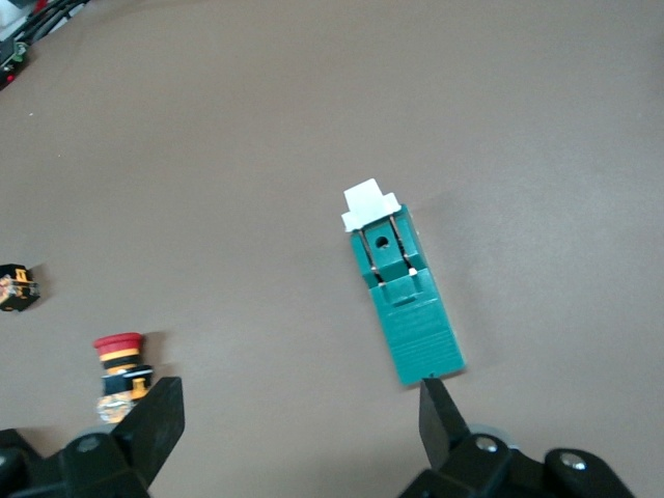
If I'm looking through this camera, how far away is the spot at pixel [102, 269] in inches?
16.1
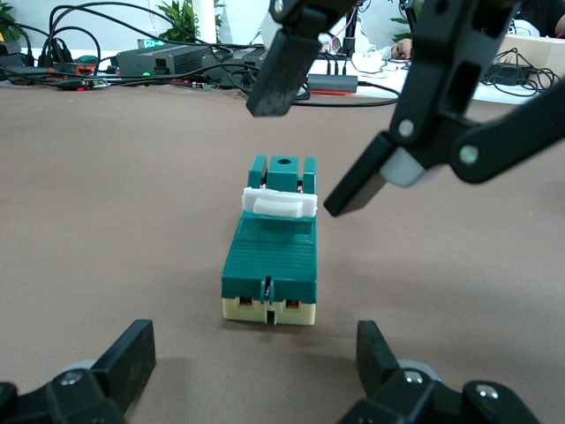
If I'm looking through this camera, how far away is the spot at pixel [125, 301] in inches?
6.9
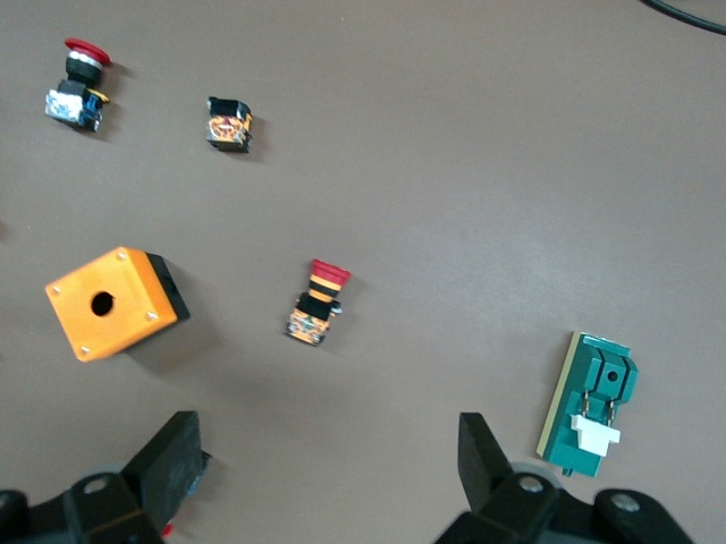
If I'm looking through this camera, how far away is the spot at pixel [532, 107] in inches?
16.7
